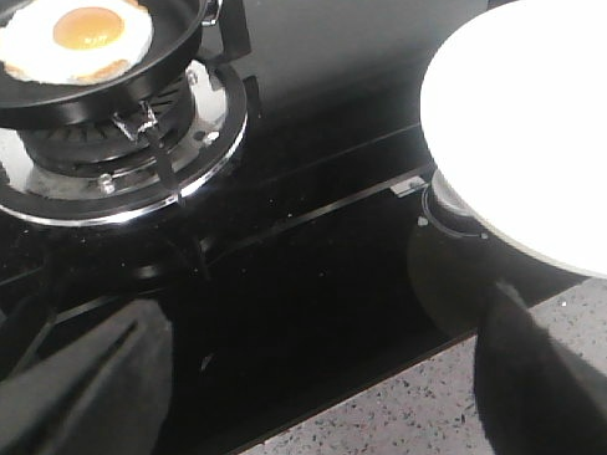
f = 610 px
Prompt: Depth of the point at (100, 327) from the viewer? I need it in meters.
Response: 0.098 meters

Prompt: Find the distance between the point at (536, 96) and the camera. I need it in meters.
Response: 0.302 meters

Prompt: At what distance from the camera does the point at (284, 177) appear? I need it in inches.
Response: 14.7 inches

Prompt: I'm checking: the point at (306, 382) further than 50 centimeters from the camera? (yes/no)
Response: no

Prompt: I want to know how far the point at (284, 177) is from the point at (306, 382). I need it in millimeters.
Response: 134 millimeters

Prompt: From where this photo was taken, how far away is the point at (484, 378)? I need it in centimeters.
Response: 10.9 centimeters

